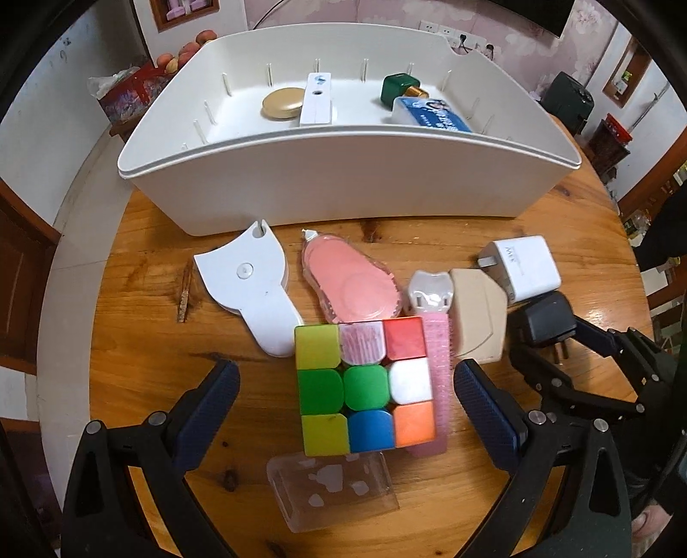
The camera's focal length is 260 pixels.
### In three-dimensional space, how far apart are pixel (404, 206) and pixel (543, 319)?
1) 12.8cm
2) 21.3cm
1) 12.8cm

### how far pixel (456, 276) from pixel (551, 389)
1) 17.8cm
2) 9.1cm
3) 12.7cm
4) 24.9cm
2) 9.1cm

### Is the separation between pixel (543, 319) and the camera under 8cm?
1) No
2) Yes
1) No

